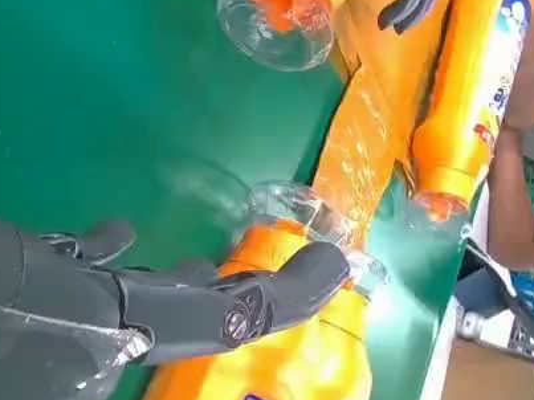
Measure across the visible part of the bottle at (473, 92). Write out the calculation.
True size: about 7.1 cm
Opposite edges: (434, 82), (507, 102)
Size in pixels = sqrt((507 - 434)^2 + (102 - 82)^2) = 76 px
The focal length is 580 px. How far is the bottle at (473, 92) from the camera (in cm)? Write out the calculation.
Depth = focal length * true size / size in pixels = 580 * 7.1 / 76 = 54.2 cm
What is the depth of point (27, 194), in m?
0.242
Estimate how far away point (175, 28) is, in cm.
30.1
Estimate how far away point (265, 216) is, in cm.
34.7
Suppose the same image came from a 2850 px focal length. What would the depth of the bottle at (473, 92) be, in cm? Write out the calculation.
Depth = focal length * true size / size in pixels = 2850 * 7.1 / 76 = 266.2 cm
